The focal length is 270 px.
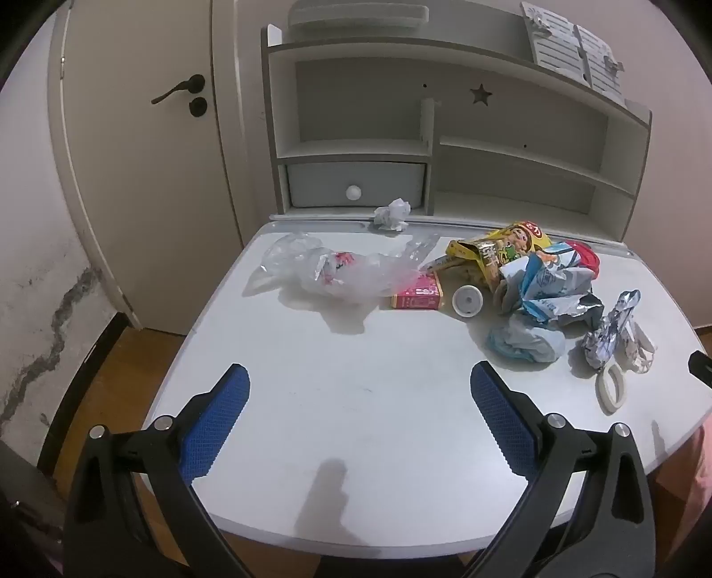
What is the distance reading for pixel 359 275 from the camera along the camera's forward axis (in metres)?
0.252

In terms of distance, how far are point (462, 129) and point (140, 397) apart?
1.428 metres

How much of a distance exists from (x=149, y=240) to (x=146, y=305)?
40.3 centimetres

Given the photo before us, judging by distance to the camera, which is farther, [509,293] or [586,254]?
[586,254]

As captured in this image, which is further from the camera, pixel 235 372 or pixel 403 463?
pixel 403 463

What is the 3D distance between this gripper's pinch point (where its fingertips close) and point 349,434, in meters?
0.082

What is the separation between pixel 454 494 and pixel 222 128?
0.749 m

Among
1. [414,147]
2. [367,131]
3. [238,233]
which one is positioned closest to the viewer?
[414,147]

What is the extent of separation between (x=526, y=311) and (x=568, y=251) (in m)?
0.147

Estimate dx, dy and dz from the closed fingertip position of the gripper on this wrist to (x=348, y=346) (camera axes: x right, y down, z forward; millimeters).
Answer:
(-7, 15, 107)

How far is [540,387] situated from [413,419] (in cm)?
12.1

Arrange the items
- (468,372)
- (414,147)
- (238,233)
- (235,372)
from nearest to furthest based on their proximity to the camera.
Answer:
(235,372) < (468,372) < (414,147) < (238,233)

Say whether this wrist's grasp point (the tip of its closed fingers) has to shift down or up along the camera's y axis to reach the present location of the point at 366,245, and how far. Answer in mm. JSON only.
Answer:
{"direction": "up", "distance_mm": 95}

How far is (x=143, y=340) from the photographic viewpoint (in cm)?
105.8

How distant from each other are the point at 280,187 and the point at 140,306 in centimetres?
106.2

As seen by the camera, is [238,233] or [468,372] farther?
[238,233]

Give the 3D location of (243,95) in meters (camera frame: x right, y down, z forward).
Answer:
(-0.256, -0.440, 0.465)

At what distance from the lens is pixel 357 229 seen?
40.6cm

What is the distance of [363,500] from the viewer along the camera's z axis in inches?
5.37

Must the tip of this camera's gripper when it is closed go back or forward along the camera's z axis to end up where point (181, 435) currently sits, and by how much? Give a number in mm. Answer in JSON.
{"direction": "back", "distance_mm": 71}

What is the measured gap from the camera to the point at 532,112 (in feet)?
1.309

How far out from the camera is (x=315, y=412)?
7.44 inches

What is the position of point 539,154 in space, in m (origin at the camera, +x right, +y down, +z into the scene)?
(0.390, -0.288, 0.435)

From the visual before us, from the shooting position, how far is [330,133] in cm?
48.9

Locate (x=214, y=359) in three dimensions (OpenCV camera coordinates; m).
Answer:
(-0.132, 0.065, 0.224)

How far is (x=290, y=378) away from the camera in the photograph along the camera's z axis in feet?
0.698

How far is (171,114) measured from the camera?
1.570ft
